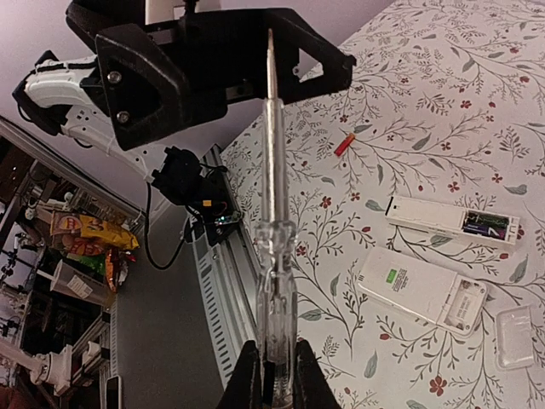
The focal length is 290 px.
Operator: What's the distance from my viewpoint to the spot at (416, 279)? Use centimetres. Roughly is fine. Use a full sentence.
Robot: From the lens, the spot at (416, 279) is about 26 centimetres away.
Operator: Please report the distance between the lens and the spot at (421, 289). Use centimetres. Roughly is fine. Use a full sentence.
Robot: The spot at (421, 289) appears at a camera distance of 25 centimetres.
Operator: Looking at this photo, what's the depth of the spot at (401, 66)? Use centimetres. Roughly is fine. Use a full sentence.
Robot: In camera coordinates, the spot at (401, 66) has a depth of 45 centimetres.
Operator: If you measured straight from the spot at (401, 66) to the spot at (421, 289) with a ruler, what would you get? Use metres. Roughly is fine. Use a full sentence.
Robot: The Euclidean distance from the spot at (401, 66) to the spot at (421, 289) measures 0.39 metres.
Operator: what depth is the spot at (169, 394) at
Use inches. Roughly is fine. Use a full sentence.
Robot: The spot at (169, 394) is at a depth of 16 inches.
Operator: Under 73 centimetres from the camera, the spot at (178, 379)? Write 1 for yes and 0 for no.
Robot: 1
